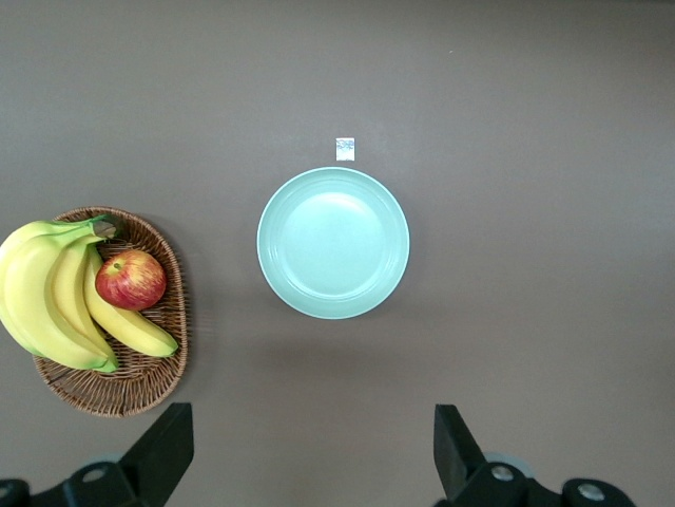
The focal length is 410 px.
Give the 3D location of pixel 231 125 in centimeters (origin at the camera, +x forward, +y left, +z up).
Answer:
(53.7, 14.4, 17.5)

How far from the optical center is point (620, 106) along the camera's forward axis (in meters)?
0.538

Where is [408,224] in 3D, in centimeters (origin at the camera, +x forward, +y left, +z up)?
(55.2, -9.1, 4.5)

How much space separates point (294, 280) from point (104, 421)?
34.4 centimetres

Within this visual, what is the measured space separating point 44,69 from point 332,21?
0.380 metres

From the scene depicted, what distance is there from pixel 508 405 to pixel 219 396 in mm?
410

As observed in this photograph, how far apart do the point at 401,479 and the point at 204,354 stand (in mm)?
336

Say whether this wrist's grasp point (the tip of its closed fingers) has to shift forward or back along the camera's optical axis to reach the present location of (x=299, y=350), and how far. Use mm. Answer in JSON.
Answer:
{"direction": "forward", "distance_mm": 404}

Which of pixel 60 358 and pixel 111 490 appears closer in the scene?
pixel 111 490

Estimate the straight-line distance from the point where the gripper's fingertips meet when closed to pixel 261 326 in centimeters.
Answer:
41.4

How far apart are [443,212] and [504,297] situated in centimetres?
14.5

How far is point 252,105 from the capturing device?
53.4 centimetres

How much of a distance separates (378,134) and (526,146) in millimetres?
199

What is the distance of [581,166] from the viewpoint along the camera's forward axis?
54.5cm

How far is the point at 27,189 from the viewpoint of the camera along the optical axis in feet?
1.784

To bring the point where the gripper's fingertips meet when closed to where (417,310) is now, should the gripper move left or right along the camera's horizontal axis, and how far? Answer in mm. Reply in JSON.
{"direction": "right", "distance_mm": 116}

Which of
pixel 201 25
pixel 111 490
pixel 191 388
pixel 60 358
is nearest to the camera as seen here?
pixel 111 490

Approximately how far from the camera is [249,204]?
0.548 m

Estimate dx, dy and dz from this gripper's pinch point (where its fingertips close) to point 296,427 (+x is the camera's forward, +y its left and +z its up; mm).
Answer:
(416, 52, -178)

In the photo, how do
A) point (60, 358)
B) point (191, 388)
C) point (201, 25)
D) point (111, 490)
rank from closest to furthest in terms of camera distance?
point (111, 490) < point (60, 358) < point (201, 25) < point (191, 388)

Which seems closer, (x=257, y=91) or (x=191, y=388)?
(x=257, y=91)

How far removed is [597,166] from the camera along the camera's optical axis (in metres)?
0.546

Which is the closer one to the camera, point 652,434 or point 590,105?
point 590,105

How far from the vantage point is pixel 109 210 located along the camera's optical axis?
512 millimetres

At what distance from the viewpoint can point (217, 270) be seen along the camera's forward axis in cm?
55.6

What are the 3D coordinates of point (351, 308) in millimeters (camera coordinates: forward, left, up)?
(543, -14, -67)

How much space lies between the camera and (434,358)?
0.571 m
